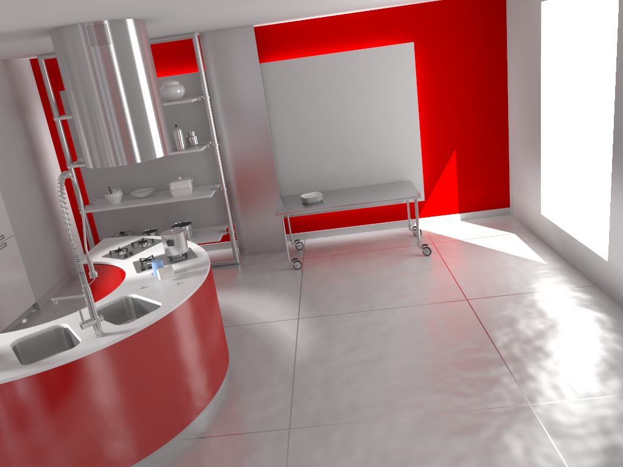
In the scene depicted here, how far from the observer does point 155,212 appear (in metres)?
6.53

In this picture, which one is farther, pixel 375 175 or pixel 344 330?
pixel 375 175

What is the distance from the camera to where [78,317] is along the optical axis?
10.9 ft

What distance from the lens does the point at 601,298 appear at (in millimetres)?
4455

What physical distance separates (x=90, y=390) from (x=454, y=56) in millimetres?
5216

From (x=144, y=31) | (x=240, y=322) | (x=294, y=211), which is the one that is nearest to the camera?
(x=144, y=31)

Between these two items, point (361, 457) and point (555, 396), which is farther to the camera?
point (555, 396)

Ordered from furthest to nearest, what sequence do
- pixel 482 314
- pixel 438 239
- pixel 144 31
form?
pixel 438 239, pixel 482 314, pixel 144 31

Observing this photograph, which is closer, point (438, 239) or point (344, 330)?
point (344, 330)

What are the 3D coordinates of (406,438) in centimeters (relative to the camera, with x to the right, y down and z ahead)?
(56, 121, 319)

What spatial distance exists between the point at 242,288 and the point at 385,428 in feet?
8.89

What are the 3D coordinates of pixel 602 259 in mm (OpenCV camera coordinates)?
(2428, 216, 4508)

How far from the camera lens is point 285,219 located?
685cm

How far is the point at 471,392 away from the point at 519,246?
2675 mm

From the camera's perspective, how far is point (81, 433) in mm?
2929

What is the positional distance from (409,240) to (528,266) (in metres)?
1.49

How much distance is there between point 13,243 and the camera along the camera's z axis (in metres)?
5.55

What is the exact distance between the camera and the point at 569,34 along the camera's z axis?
518cm

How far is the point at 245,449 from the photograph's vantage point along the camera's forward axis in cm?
328

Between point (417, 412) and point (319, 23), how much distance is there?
4.48 m

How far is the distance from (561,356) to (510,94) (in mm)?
3554

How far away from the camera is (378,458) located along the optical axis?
3.06 metres

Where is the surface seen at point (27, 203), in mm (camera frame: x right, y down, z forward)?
(-3102, -328, 5884)
